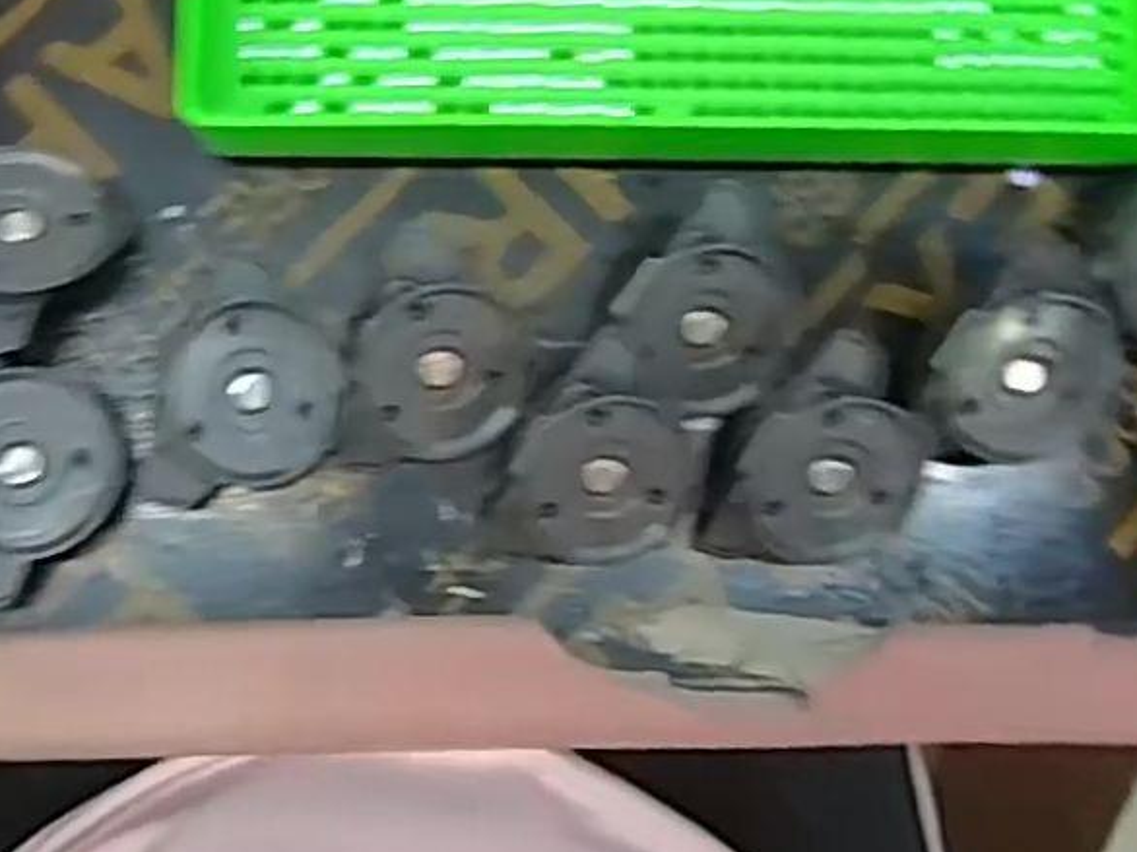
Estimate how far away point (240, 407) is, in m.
0.28
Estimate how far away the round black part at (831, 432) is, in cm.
29.0
